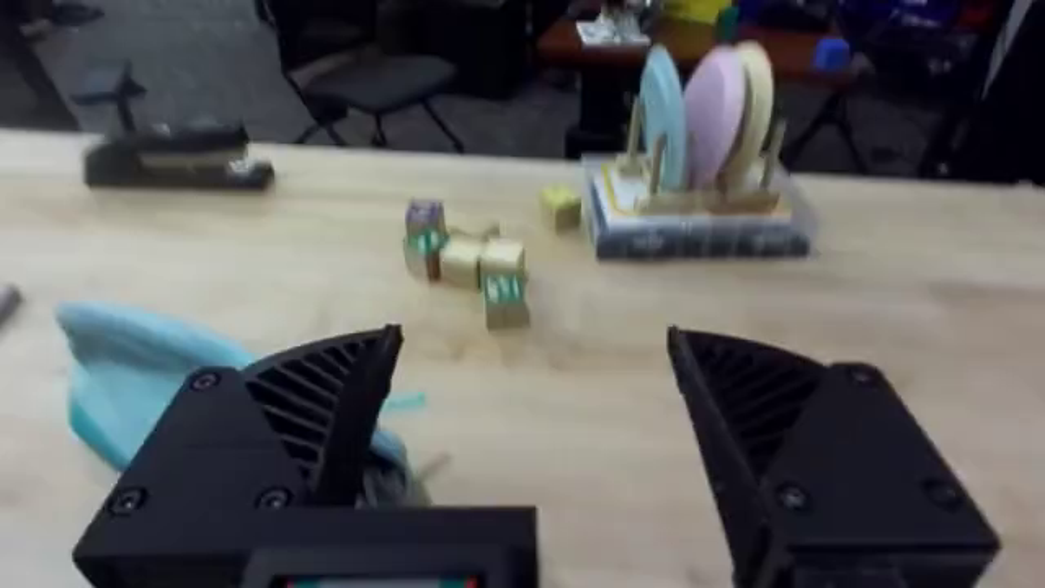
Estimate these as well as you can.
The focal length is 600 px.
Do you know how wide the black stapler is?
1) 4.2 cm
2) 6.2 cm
2
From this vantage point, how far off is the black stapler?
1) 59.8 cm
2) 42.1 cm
1
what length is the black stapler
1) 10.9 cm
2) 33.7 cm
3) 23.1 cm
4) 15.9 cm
4
